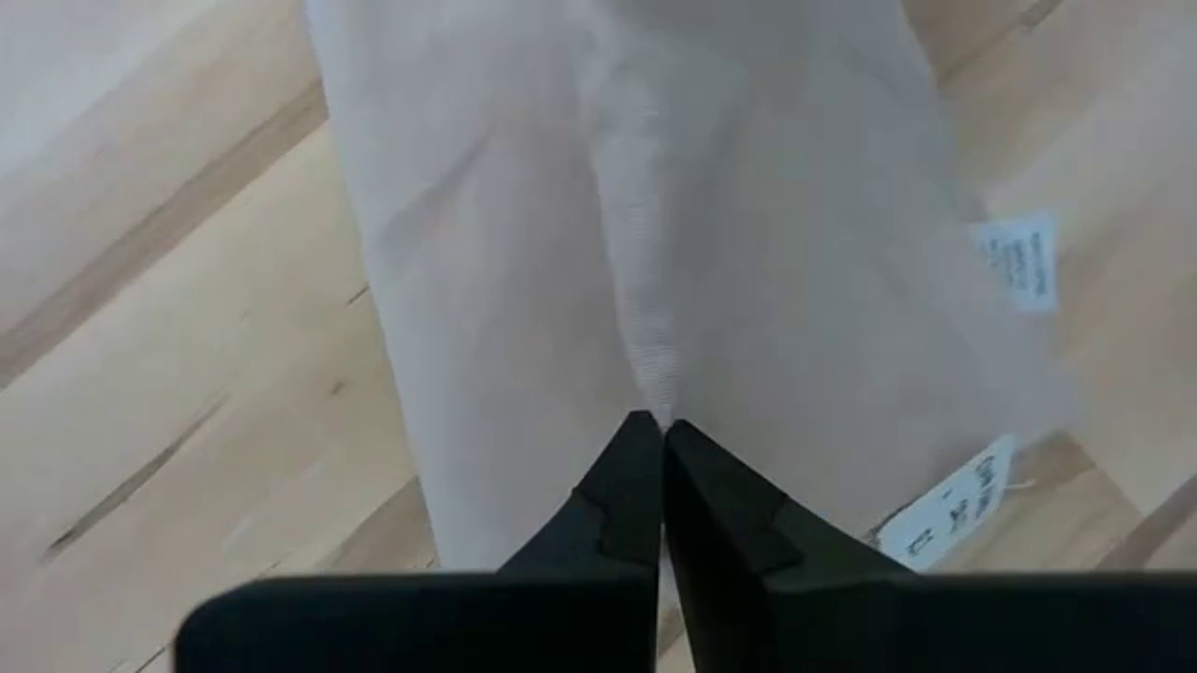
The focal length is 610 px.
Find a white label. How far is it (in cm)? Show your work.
Pixel: (1020, 253)
Endpoints: (1015, 218), (1017, 306)
Size in the image = sqrt((1017 - 1015)^2 + (306 - 218)^2) = 88 px
Actual size ≈ 2.4 cm
Distance = focal length * actual size / size in the image = 610 * 2.4 / 88 = 16.6 cm
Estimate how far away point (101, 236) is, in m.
0.16
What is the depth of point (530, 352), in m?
0.16
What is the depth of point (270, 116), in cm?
16.0
